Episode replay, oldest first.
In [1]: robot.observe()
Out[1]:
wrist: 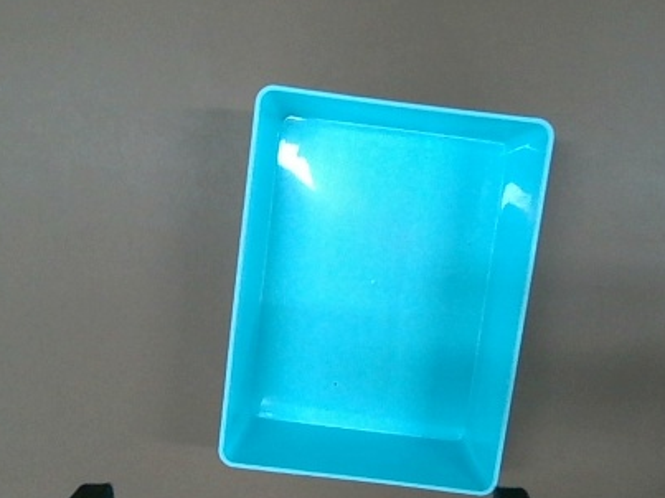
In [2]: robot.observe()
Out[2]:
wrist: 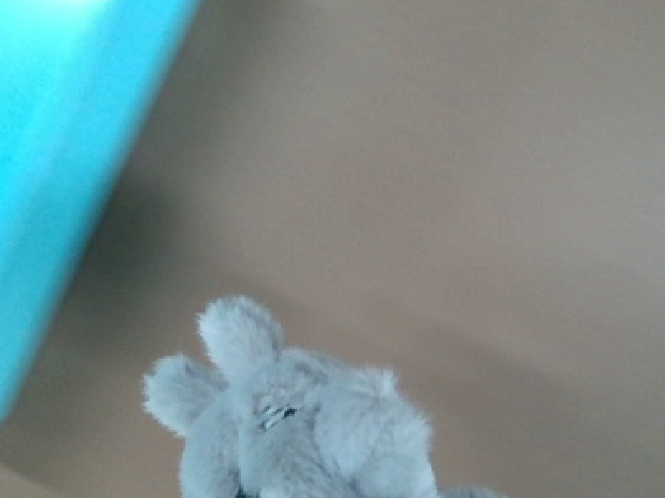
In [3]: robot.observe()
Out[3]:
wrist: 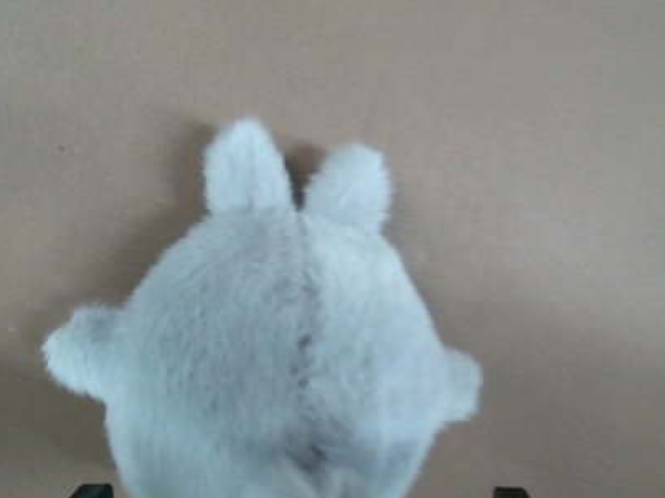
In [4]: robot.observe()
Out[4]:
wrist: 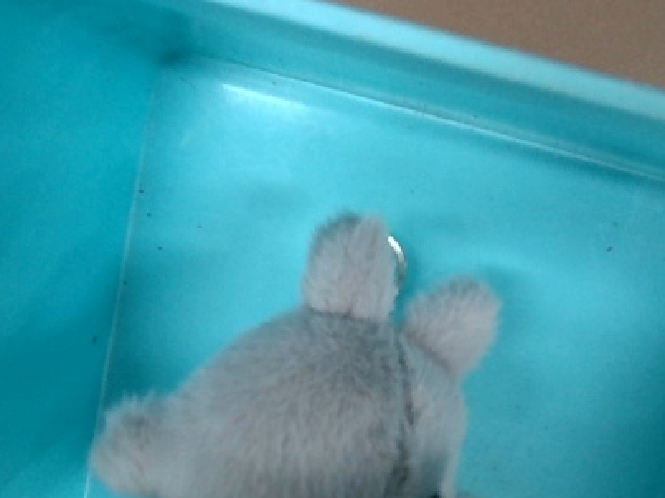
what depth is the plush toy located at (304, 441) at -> 12.4 cm
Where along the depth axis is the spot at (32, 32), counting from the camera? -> 13.1 cm
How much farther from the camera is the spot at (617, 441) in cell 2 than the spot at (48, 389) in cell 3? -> 17.2 cm
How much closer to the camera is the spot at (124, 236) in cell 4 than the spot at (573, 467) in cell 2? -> 16.4 cm
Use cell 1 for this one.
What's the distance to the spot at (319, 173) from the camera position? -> 62.2 cm
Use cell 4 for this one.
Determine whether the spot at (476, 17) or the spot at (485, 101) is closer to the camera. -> The spot at (485, 101)
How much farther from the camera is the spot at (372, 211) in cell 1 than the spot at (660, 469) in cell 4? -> 42.5 cm
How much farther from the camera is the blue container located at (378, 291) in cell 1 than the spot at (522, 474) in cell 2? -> 26.3 cm
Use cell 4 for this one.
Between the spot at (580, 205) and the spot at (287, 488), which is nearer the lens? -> The spot at (287, 488)
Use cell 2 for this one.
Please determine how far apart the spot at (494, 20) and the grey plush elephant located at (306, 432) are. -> 26.2 cm
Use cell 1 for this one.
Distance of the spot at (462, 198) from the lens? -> 62.3 cm
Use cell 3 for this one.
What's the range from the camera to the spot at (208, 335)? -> 15.0 cm
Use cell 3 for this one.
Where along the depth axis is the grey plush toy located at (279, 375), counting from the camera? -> 14.6 cm
